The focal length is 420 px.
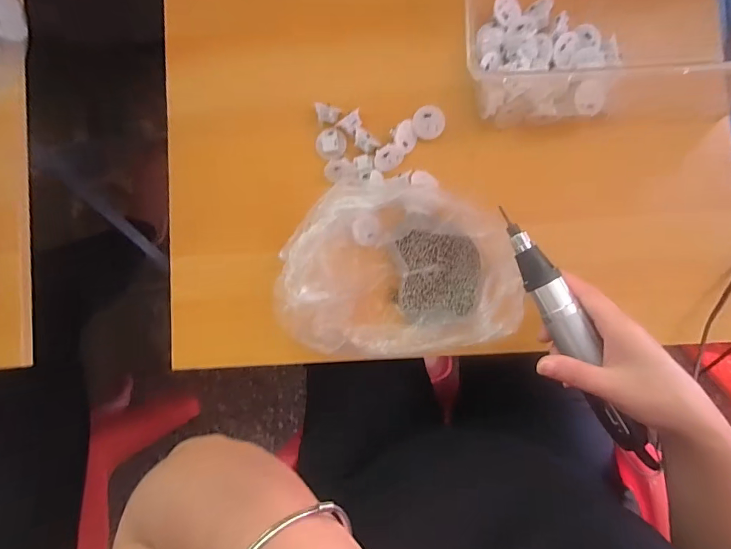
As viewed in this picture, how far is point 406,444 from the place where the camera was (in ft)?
1.62

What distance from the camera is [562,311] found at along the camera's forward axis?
320mm

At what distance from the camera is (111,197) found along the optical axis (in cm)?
97.1

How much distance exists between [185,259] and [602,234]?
0.51m

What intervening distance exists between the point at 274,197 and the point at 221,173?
7.0cm

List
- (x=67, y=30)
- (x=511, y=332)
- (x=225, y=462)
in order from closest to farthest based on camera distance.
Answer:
(x=225, y=462), (x=511, y=332), (x=67, y=30)

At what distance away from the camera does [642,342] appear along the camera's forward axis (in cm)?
29.0

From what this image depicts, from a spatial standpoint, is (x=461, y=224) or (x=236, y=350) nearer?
(x=461, y=224)

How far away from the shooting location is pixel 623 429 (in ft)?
1.01

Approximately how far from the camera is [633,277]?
18.86 inches

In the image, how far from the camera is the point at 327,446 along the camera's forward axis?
50.8 cm

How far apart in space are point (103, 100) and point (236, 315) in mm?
781

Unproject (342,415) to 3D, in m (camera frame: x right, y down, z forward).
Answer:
(-0.026, 0.169, 0.506)

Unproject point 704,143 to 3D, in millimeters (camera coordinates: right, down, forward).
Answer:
(361, -140, 419)

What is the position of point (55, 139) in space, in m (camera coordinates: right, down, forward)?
(-0.665, -0.291, 0.962)

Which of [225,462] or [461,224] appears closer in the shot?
[225,462]

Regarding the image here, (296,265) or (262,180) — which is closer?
(296,265)

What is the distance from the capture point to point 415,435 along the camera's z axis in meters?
0.49

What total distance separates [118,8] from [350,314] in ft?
3.10

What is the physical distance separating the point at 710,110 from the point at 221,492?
22.28 inches

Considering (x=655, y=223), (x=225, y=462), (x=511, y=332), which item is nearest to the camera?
(x=225, y=462)

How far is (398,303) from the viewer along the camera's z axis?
0.43m

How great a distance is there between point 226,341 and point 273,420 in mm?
578
